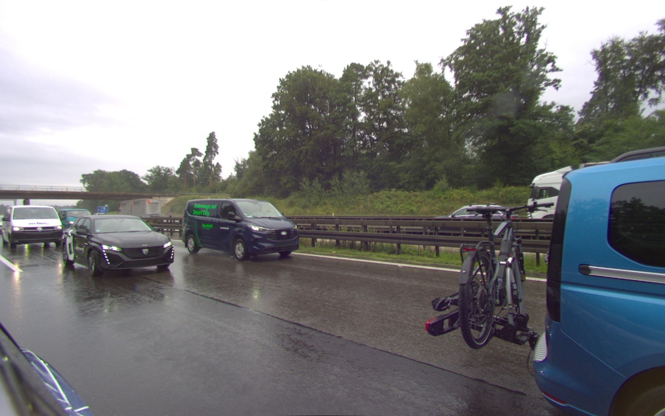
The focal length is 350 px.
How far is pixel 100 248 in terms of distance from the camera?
8.26 metres

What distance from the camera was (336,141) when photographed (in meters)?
56.6

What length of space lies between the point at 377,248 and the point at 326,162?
160 feet

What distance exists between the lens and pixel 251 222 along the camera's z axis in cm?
1106

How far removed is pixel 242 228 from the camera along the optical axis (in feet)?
35.8

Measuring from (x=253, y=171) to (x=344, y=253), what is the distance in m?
68.2

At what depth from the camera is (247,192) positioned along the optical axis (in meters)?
78.4

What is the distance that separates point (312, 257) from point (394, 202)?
31.8 metres

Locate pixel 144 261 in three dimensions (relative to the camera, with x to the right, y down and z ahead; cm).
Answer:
(-452, 132, 854)

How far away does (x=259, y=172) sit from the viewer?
78.3m

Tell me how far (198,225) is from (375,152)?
167ft

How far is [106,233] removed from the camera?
10.8 m

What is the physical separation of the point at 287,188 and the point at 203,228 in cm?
5076

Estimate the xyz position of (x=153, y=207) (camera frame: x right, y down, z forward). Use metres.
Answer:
(-30.53, 0.14, 60.56)

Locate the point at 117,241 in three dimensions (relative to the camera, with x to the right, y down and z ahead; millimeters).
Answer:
(-5003, 810, 8225)

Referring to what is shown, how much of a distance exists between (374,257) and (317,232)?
9.68 ft

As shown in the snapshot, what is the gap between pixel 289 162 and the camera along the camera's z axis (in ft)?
208

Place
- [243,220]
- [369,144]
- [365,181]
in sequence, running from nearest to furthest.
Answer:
[243,220]
[365,181]
[369,144]

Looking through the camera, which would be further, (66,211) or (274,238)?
(66,211)

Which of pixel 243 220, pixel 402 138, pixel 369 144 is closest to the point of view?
pixel 243 220

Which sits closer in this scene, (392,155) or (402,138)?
(402,138)

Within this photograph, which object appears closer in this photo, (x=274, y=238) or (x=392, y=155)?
(x=274, y=238)

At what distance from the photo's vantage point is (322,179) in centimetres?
5916
